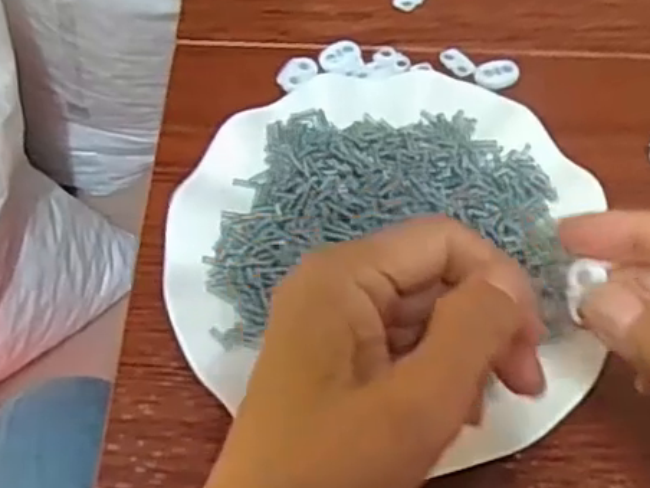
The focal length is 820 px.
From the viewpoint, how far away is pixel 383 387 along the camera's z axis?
218 millimetres

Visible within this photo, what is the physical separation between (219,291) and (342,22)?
0.586 ft

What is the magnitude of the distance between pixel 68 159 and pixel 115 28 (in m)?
0.227

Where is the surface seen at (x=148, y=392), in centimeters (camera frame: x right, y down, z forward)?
(-7.3, 6.2, 34.1)

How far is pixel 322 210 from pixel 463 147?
73 millimetres

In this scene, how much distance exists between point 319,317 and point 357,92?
0.187 meters

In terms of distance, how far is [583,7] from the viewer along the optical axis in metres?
0.454

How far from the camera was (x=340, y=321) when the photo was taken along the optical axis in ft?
0.747

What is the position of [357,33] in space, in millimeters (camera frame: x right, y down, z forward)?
(17, -112, 436)

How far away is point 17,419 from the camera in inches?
16.42

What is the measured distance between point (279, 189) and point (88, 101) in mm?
545

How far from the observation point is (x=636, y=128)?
0.408 m

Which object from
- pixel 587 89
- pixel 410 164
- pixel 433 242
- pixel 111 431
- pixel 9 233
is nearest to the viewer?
pixel 433 242

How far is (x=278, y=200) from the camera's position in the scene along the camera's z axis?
364 mm

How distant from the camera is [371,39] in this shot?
43.4 cm

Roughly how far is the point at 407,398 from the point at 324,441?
0.024 meters

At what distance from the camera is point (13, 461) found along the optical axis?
1.353ft

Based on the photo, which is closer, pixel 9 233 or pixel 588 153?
pixel 588 153

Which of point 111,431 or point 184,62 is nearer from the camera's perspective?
point 111,431

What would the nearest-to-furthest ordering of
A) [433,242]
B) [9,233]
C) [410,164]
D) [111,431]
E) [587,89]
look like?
1. [433,242]
2. [111,431]
3. [410,164]
4. [587,89]
5. [9,233]

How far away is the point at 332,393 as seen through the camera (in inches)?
8.65

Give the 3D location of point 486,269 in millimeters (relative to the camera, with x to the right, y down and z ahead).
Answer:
(47, 8, 243)

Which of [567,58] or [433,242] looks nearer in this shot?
[433,242]
